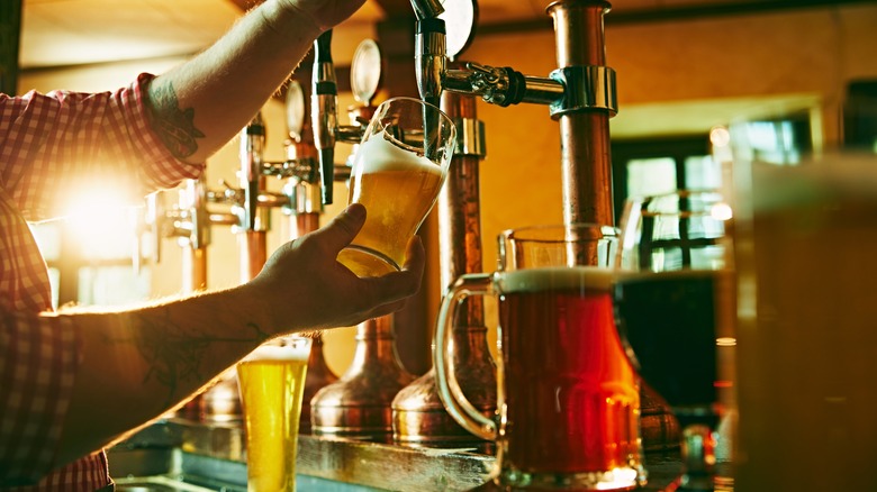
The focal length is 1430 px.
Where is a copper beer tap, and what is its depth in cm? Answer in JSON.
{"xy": [470, 325], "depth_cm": 160.0}
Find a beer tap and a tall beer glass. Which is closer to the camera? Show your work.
Beer tap: at (373, 336), depth ≈ 180.8 cm
Tall beer glass: at (397, 181), depth ≈ 131.2 cm
Compare the depths: 131.2 < 180.8
Answer: tall beer glass
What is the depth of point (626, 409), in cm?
117.3
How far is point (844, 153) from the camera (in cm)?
96.9
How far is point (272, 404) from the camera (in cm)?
144.8
